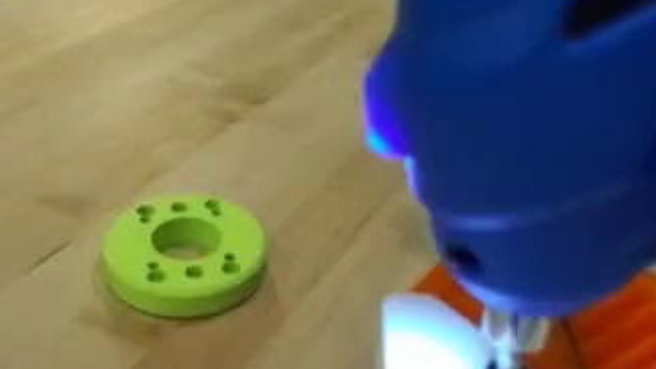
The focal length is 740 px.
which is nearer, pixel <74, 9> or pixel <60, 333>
pixel <60, 333>
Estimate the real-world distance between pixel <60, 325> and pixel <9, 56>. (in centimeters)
31.8
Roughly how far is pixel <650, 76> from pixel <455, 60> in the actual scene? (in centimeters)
2.5
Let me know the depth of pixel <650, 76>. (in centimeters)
9.5
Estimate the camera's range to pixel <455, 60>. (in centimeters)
10.3
